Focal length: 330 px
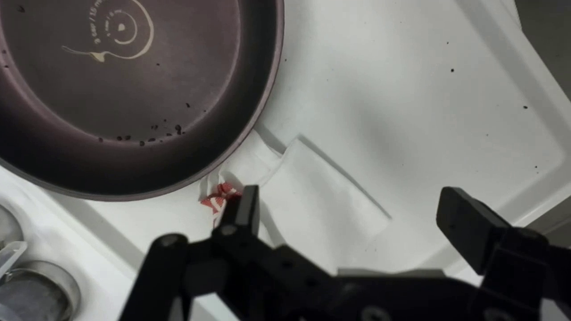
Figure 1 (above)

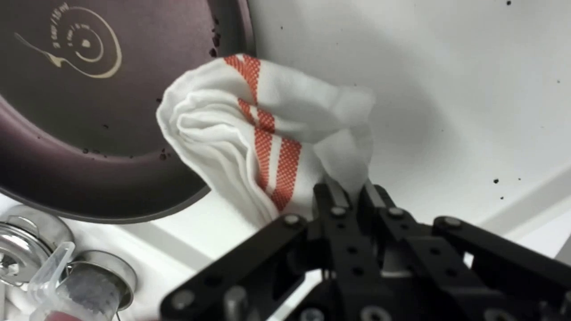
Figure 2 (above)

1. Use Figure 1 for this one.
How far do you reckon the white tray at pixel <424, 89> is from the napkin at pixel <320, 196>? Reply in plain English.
Estimated: 15 centimeters.
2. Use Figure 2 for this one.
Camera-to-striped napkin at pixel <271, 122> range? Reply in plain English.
It's 16 centimeters away.
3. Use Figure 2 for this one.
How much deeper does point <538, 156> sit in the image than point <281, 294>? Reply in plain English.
Just about 17 centimeters.
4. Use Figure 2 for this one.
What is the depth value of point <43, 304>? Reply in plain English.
Its depth is about 35 centimeters.
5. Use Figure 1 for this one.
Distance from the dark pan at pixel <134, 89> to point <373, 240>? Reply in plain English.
It comes to 30 centimeters.
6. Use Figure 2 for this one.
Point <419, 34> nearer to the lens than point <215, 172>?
No.
